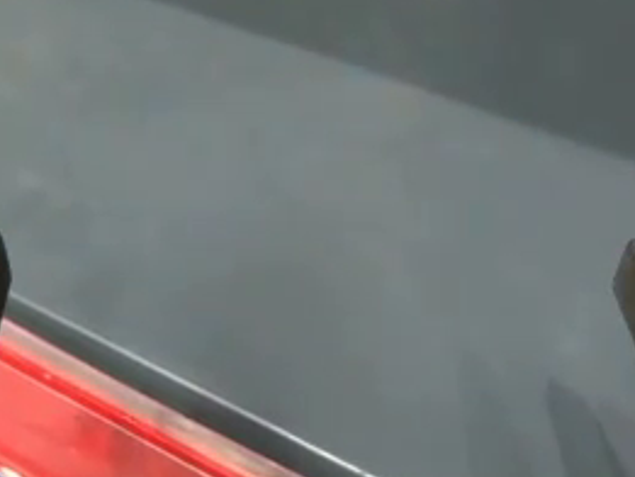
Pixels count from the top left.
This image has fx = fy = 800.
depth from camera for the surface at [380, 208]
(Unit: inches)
9.9 in
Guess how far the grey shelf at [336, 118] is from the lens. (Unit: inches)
10.8 in
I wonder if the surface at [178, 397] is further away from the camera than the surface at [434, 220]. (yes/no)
no
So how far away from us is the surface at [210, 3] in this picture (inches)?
12.0 in
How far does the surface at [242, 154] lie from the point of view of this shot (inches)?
10.2 in
